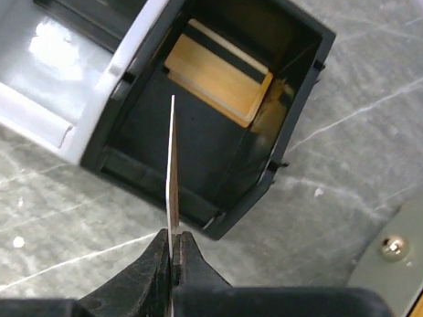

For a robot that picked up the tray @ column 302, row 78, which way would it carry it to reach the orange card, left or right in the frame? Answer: left
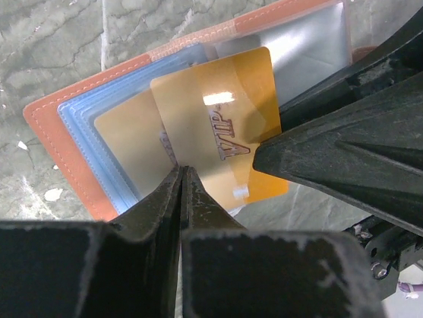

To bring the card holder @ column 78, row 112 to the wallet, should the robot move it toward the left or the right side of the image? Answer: right
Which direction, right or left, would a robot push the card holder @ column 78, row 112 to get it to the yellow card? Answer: right
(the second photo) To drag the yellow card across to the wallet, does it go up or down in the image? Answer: up
